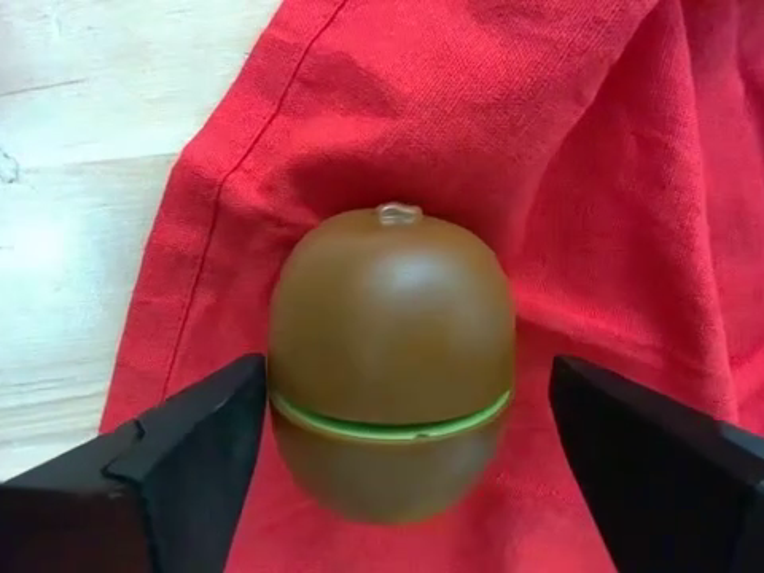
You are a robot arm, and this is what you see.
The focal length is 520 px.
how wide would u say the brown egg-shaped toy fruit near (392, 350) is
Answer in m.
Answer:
0.048 m
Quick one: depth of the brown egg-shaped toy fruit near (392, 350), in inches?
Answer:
3.5 in
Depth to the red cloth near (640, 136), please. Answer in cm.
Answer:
11.3 cm
